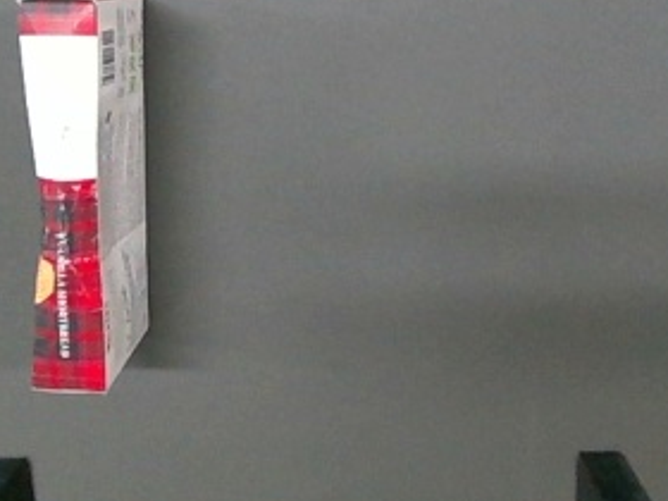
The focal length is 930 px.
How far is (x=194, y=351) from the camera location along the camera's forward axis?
0.58 metres

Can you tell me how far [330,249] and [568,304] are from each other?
0.15 metres

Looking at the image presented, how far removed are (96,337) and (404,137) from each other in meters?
0.20

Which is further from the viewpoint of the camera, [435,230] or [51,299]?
[435,230]

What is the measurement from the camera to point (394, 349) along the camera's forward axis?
573mm

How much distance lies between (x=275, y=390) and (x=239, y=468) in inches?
2.27

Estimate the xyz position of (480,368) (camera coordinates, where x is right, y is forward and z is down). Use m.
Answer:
(0.091, 0.576, 0.072)

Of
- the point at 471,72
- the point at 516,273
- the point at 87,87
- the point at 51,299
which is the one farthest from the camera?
the point at 516,273

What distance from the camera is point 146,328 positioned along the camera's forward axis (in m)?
0.57

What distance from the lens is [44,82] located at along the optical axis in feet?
1.43

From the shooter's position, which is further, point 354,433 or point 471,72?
point 354,433

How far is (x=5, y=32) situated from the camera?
521 millimetres

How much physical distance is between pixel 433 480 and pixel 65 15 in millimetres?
358

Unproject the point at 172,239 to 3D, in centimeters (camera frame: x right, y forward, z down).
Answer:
(-9.6, 55.9, -0.7)

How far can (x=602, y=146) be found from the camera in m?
0.53

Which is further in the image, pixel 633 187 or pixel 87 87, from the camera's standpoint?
pixel 633 187

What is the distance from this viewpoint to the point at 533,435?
58.7 centimetres

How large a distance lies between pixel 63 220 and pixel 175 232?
108 millimetres

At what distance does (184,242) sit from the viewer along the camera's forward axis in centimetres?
55.8

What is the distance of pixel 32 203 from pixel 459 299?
26.2 cm

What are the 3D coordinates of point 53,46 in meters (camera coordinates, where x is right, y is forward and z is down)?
(-0.130, 0.428, -0.095)

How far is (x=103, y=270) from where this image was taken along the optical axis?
1.554 ft

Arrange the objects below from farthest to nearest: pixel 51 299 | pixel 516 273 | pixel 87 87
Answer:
pixel 516 273 > pixel 51 299 > pixel 87 87
